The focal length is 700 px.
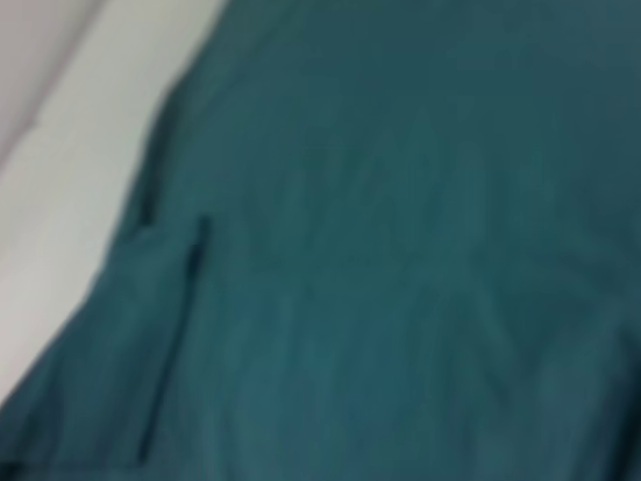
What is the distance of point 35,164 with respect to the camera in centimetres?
84.9

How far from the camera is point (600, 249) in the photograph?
0.334m

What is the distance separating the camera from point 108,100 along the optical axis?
0.812m

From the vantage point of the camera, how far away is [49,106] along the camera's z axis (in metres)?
0.927

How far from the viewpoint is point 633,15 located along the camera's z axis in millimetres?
398

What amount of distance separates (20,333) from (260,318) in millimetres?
306

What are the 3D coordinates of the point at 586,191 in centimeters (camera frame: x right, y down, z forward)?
(13.3, -2.5, 35.6)

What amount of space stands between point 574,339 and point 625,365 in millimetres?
25

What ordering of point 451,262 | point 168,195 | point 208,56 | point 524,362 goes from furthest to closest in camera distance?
point 208,56
point 168,195
point 451,262
point 524,362

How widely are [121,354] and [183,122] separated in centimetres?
24.1

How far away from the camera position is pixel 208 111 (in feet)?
2.119

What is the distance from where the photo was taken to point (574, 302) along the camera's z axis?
0.328 meters

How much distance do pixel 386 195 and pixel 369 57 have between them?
144 millimetres

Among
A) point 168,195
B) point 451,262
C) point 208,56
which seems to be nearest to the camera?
point 451,262

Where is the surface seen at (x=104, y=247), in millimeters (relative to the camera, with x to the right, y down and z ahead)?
(-195, 6, 637)

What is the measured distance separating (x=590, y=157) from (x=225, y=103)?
36.2 centimetres

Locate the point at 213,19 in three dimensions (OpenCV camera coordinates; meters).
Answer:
(-0.115, -0.237, 0.753)

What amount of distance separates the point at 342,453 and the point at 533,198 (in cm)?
16.6

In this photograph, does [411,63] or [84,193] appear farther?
[84,193]

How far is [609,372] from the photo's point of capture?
303 millimetres

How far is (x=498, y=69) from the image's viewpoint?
441 millimetres

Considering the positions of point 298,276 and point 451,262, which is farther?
point 298,276
